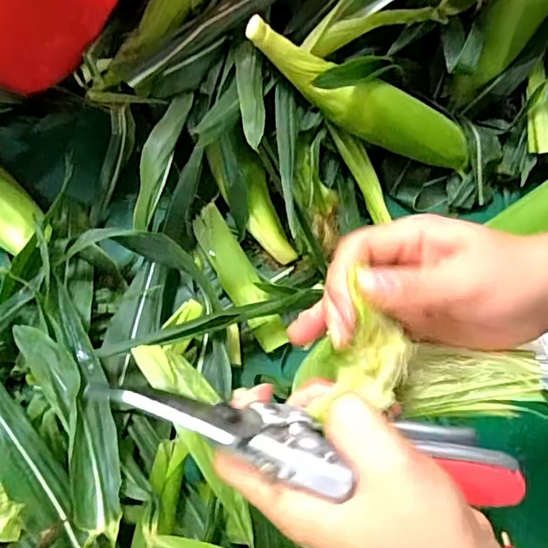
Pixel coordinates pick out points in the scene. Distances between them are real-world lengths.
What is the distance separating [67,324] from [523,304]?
36.6 centimetres

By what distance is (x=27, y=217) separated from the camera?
1.717 feet

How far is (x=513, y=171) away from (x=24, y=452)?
0.54 metres

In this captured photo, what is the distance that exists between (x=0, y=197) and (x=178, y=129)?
0.19m

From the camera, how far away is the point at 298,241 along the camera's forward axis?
0.55m

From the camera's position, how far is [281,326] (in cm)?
52.7

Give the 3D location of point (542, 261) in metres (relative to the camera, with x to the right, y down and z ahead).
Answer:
(0.132, -0.006, 0.267)

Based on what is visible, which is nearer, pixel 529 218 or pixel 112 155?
pixel 529 218

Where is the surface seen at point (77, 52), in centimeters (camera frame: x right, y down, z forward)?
(-18.4, -20.7, 50.9)

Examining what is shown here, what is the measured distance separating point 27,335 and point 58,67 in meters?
0.26

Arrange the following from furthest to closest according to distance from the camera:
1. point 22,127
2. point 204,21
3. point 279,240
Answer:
point 22,127 → point 279,240 → point 204,21

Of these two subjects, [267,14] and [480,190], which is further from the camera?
[480,190]

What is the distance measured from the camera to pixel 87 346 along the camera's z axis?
18.26 inches

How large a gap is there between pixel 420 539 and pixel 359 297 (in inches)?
3.85

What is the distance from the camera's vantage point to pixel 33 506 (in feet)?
1.35

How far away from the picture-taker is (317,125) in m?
0.52

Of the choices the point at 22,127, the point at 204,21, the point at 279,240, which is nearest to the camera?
the point at 204,21

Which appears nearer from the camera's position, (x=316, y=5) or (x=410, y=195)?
(x=316, y=5)

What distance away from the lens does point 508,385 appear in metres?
0.29

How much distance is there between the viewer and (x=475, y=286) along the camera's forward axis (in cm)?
25.2

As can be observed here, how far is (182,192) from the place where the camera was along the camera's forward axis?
0.54 m

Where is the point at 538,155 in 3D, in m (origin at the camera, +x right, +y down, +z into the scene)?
(0.279, -0.125, 0.572)

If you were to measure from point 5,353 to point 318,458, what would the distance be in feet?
1.32
